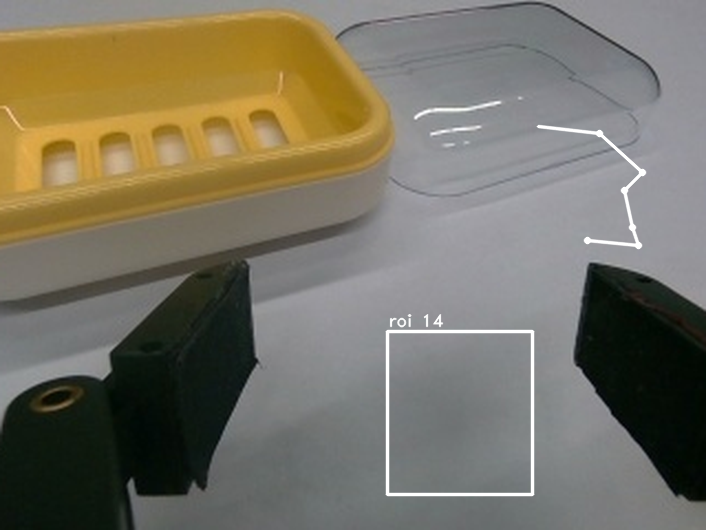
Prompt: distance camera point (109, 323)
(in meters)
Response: 0.216

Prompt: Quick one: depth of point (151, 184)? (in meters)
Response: 0.197

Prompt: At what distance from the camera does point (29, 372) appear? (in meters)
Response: 0.198

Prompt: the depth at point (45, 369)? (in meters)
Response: 0.200

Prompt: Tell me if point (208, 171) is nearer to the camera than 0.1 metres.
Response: no

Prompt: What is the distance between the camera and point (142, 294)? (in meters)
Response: 0.226

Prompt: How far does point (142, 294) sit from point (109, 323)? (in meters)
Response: 0.019

